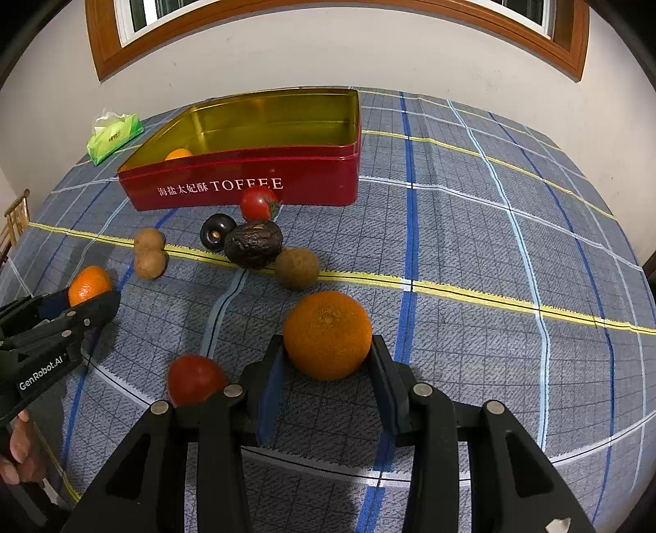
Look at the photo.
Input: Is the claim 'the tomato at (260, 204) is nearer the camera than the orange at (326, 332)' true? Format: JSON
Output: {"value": "no"}
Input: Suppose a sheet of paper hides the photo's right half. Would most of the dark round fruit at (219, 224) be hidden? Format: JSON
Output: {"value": "no"}
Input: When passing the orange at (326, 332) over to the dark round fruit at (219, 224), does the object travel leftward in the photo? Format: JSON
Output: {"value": "yes"}
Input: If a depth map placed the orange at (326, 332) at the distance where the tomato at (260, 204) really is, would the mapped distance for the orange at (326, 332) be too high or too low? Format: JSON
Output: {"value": "too high"}
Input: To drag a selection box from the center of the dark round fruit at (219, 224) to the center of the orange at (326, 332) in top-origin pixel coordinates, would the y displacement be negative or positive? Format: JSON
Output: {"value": "positive"}
